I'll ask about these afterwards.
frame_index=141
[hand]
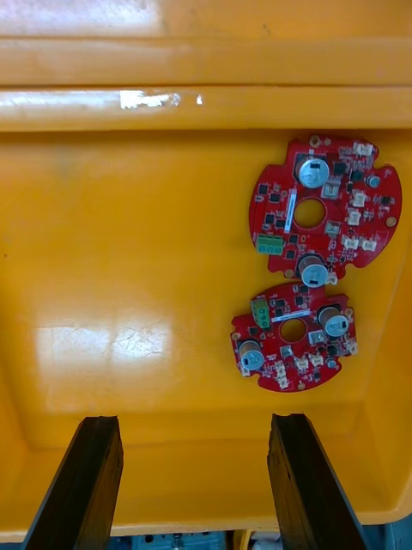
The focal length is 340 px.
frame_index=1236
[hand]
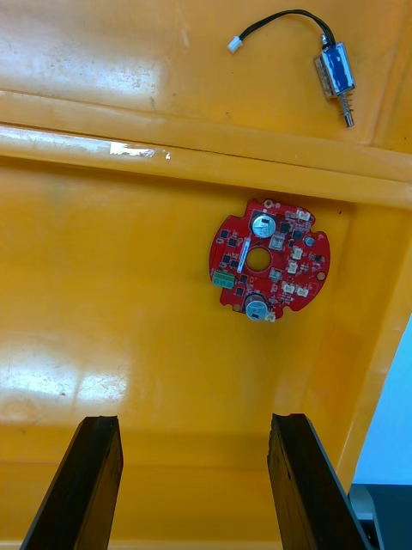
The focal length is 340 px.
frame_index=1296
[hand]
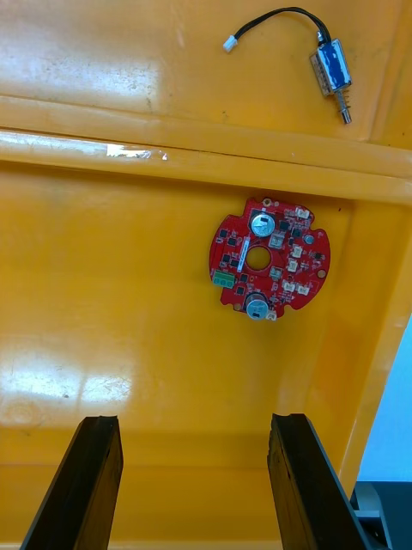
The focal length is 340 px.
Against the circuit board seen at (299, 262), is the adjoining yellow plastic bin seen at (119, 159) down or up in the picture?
up

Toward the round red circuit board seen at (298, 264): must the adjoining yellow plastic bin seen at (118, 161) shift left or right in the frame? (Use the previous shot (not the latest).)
right

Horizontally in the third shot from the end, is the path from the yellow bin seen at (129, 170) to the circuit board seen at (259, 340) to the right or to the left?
right

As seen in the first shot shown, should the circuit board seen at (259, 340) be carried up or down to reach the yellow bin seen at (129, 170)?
up

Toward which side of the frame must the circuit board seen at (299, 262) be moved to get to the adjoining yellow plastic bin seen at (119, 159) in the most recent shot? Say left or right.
left

